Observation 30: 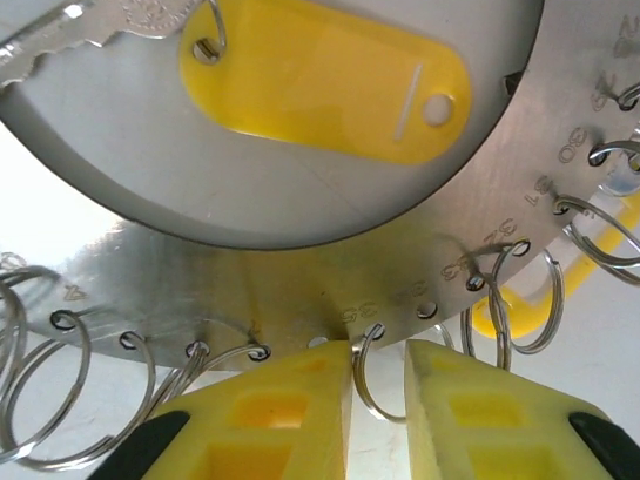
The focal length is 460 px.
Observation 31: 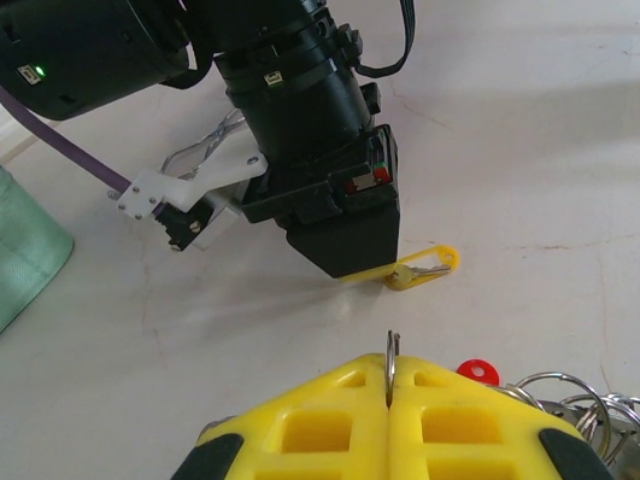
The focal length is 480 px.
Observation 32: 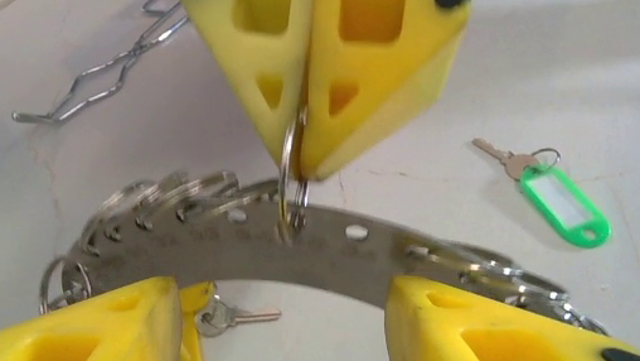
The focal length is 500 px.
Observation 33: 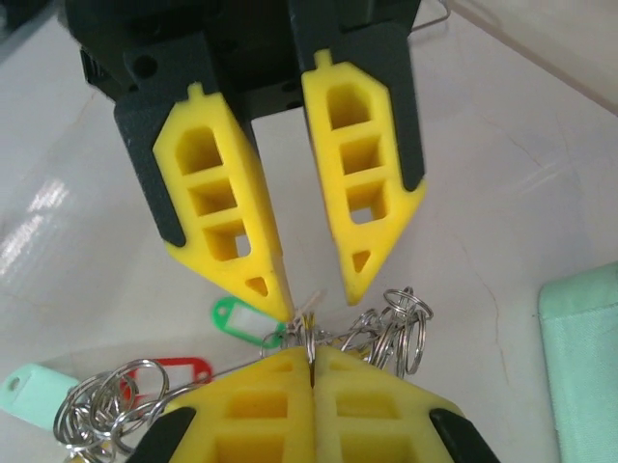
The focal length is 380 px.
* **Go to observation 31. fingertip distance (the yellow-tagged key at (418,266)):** 0.201 m
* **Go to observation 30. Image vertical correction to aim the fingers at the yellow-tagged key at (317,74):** up
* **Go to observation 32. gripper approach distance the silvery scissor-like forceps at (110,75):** 0.323 m
